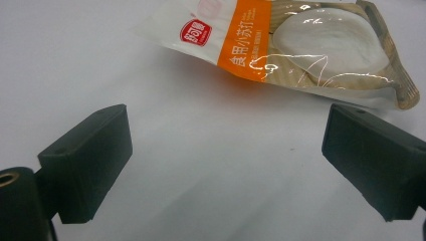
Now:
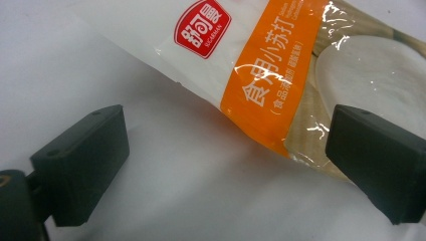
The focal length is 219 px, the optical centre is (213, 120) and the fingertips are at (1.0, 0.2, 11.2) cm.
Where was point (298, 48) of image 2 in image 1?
[259, 33]
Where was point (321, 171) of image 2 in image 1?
[296, 89]
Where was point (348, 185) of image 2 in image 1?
[319, 99]
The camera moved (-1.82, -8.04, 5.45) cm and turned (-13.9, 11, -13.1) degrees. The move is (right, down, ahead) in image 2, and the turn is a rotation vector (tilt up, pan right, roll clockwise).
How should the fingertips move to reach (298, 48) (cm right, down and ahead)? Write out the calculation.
Same point in image 1: (259, 33)
Lens distortion: small
Without the rotation = (259, 33) rotated by (13.9, -11, 13.1) degrees = (246, -22)
Disparity in y = -22 - 48 = -70 px
Pixels from centre = -22 - 120 = -142 px
Depth = (focal length * move down - pixels from centre * move ahead) / disparity = (219 * (-8.04) - (-142) * 5.45) / (-70) = (-1760.76 - (-773.9)) / (-70) = -986.86 / (-70) = 14.1 cm
Right of the camera = (x - centre x) * depth / focal length = (298 - 213) * 14.1 / 219 = 5.5 cm
Down from the camera = (y - centre y) * depth / focal length = (48 - 120) * 14.1 / 219 = -4.6 cm
Offset = (right, down, depth) - fingertips = (5.5, -4.6, 14.1) - (1.0, 0.2, 11.2) = (4.5, -4.8, 2.9) cm
Between the fingers? no
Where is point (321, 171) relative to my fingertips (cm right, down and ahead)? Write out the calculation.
Same point in image 1: (296, 89)
Lens distortion: small
Without the rotation = (296, 89) rotated by (13.9, -11, 13.1) degrees = (265, 51)
Disparity in y = 51 - 171 = -120 px
Pixels from centre = 51 - 120 = -69 px
Depth = (focal length * move down - pixels from centre * move ahead) / disparity = (219 * (-8.04) - (-69) * 5.45) / (-120) = (-1760.76 - (-376.05)) / (-120) = -1384.71 / (-120) = 11.5 cm
Right of the camera = (x - centre x) * depth / focal length = (321 - 213) * 11.5 / 219 = 5.7 cm
Down from the camera = (y - centre y) * depth / focal length = (171 - 120) * 11.5 / 219 = 2.7 cm
Offset = (right, down, depth) - fingertips = (5.7, 2.7, 11.5) - (1.0, 0.2, 11.2) = (4.7, 2.5, 0.3) cm
Between the fingers? no
